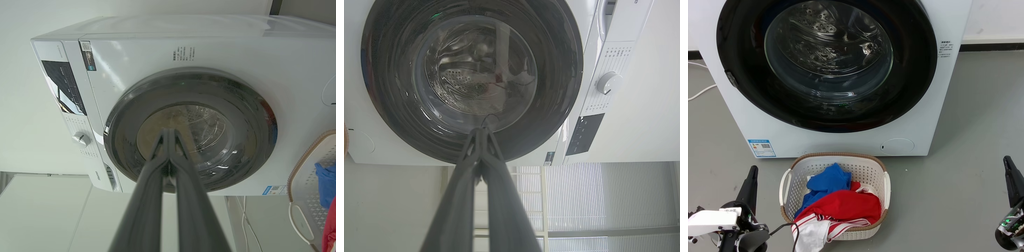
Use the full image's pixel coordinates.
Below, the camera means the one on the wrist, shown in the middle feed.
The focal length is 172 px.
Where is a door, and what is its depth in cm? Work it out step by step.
Pixel: (391, 115)
Edges: (365, 81), (580, 81)
Span in pixels = 580 - 365 = 215 px
True span: about 48.5 cm
Distance = focal length * true span / span in pixels = 172 * 48.5 / 215 = 38.8 cm
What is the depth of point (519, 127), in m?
0.47
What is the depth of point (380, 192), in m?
0.79
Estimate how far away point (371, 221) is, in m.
0.73
